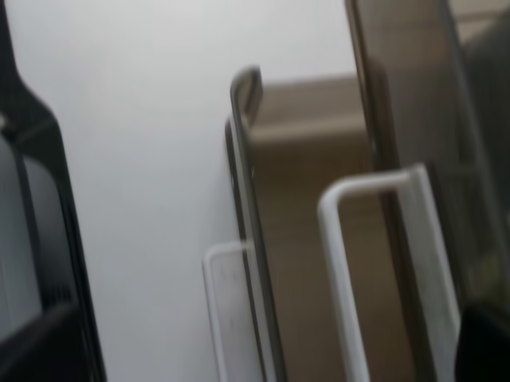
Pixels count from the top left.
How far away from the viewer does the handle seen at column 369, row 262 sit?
The handle seen at column 369, row 262 lies at roughly 15.4 inches from the camera.
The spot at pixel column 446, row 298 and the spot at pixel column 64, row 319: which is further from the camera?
Looking at the spot at pixel column 446, row 298 and the spot at pixel column 64, row 319, the one further back is the spot at pixel column 446, row 298.
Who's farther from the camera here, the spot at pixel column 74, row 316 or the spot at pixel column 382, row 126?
Out of the spot at pixel column 74, row 316 and the spot at pixel column 382, row 126, the one further from the camera is the spot at pixel column 382, row 126.
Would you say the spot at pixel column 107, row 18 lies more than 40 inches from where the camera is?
Nope.
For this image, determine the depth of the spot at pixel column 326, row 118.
The depth of the spot at pixel column 326, row 118 is 15.9 inches.
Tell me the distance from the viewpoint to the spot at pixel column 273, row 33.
Relative to the camera, the spot at pixel column 273, row 33 sits at a depth of 16.4 inches.
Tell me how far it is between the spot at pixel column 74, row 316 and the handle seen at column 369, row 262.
The distance separating the spot at pixel column 74, row 316 and the handle seen at column 369, row 262 is roughly 12.3 inches.
